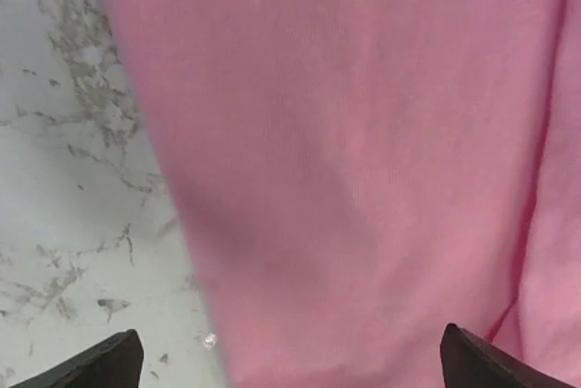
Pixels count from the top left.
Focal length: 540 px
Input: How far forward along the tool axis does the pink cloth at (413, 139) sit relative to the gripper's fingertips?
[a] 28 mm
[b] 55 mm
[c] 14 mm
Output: [b]
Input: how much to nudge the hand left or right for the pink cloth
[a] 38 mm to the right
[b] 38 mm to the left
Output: [a]
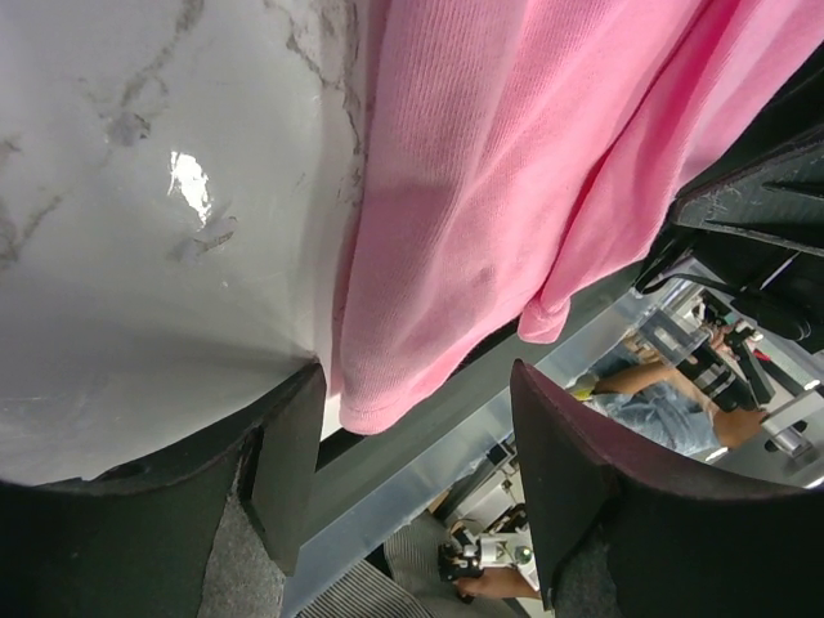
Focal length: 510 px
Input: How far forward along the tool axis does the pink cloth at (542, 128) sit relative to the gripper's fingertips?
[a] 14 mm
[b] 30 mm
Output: [b]
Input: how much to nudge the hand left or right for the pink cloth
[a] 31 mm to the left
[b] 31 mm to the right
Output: [b]
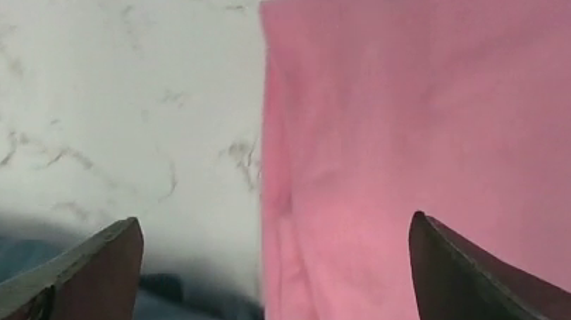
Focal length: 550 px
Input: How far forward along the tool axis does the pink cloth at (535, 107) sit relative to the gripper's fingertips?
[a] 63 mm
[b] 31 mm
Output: [a]
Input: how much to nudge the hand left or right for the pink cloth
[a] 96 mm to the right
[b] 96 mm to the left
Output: [a]
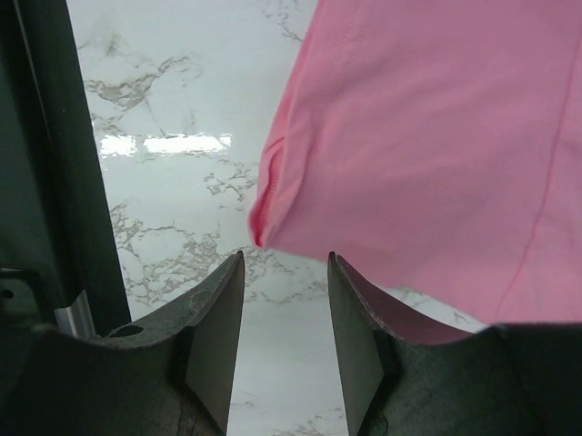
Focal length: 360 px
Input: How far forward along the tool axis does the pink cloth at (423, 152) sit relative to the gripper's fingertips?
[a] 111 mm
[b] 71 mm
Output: [b]
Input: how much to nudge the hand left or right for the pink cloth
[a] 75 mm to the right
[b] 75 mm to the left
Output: [a]
